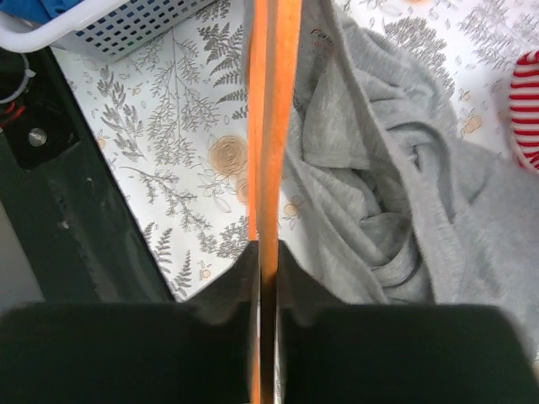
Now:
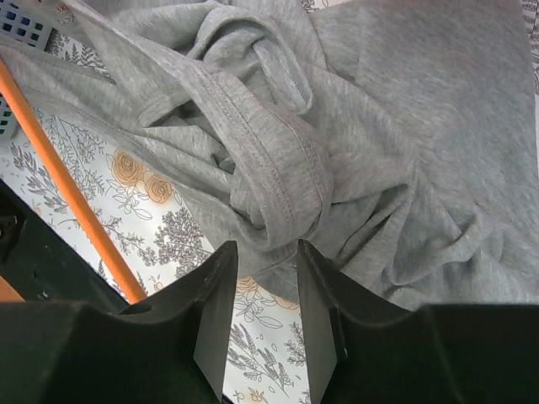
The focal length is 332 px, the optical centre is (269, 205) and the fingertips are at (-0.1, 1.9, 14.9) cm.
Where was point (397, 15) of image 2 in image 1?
[517, 181]
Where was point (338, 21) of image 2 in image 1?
[475, 158]
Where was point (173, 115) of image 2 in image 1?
[343, 171]
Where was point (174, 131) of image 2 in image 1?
[337, 183]
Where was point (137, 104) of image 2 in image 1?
[321, 148]
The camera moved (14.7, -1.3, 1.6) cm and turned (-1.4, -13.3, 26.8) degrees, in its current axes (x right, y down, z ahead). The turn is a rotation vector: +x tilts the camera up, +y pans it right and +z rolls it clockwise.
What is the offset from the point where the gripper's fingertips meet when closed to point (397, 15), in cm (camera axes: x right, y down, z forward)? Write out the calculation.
In image 1: (517, 181)
Lens distortion: small
Corrected for the turn = (517, 181) rotated by (1.4, 13.3, -26.8) degrees = (611, 10)
Shift in x = 611 - 397 = 214 px
Pixels from centre = 611 - 269 = 342 px
Depth = (focal length * move right - pixels from centre * move ahead) / shift = (332 * 14.7 - 342 * 1.6) / 214 = (4880.4 - 547.2) / 214 = 4333.2 / 214 = 20.2 cm
Right of the camera ≈ 7.9 cm
Down from the camera ≈ -11.7 cm
From the fingertips = (right, down, depth) - fingertips = (7.9, -11.7, 20.2) - (-0.1, 1.9, 14.9) = (8.0, -13.6, 5.3) cm
Between the fingers? no
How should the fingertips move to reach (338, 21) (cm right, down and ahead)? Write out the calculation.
In image 1: (475, 158)
Lens distortion: small
Corrected for the turn = (475, 158) rotated by (1.4, 13.3, -26.8) degrees = (543, 15)
Shift in x = 543 - 338 = 205 px
Pixels from centre = 543 - 269 = 274 px
Depth = (focal length * move right - pixels from centre * move ahead) / shift = (332 * 14.7 - 274 * 1.6) / 205 = (4880.4 - 438.4) / 205 = 4442 / 205 = 21.7 cm
Right of the camera ≈ 4.6 cm
Down from the camera ≈ -12.2 cm
From the fingertips = (right, down, depth) - fingertips = (4.6, -12.2, 21.7) - (-0.1, 1.9, 14.9) = (4.7, -14.1, 6.8) cm
Between the fingers? no
